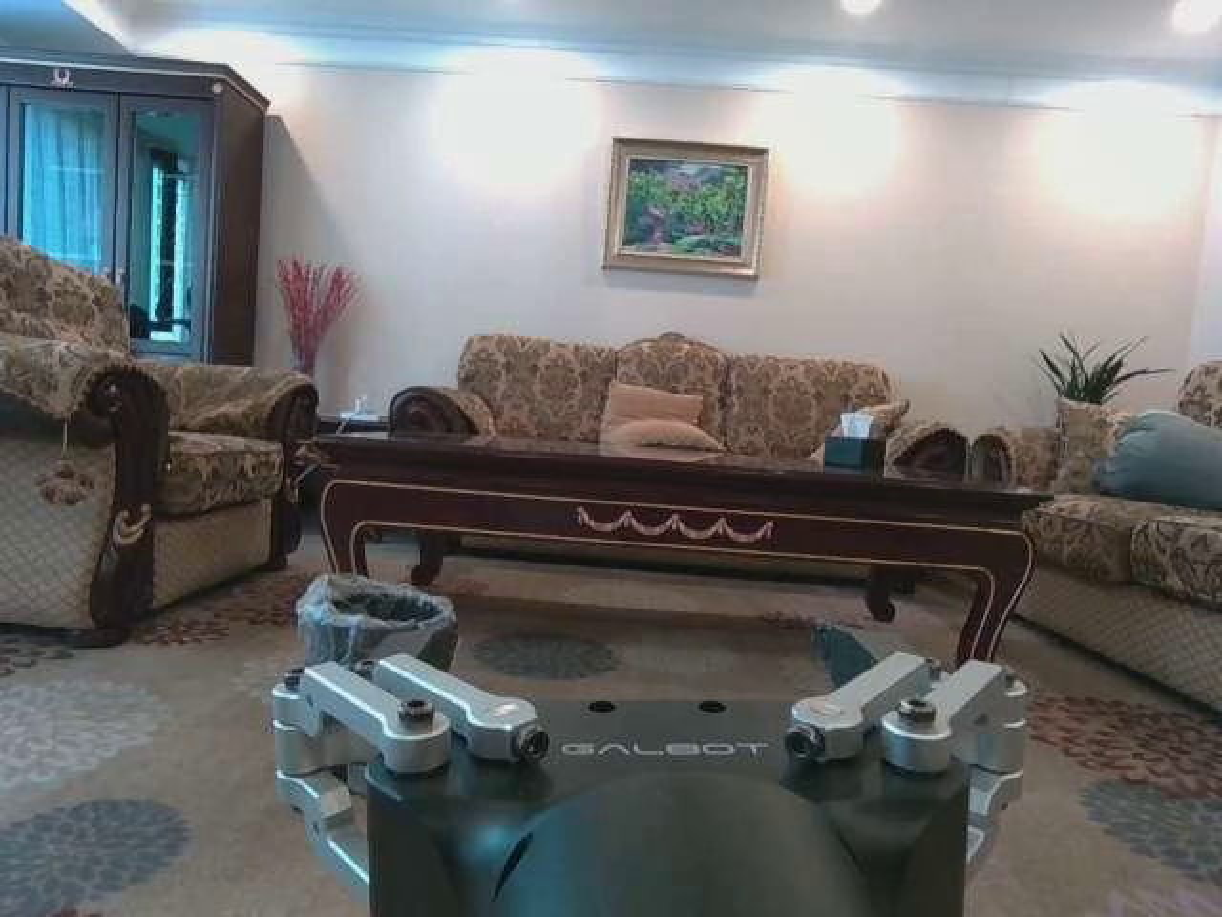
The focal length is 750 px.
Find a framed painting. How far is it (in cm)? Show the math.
Pixel: (684, 211)
Opposite edges: (610, 201), (762, 213)
Apparent span = sqrt((762 - 610)^2 + (213 - 201)^2) = 152 px
Physical span ≈ 77.7 cm
Depth = focal length * physical span / apparent span = 750 * 77.7 / 152 = 383.4 cm
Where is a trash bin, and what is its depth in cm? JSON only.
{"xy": [354, 619], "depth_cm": 113.2}
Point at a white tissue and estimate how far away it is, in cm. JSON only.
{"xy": [854, 425], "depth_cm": 208.6}
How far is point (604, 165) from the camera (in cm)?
382.4
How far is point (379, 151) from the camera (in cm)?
386.2
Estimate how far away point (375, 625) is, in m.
1.129
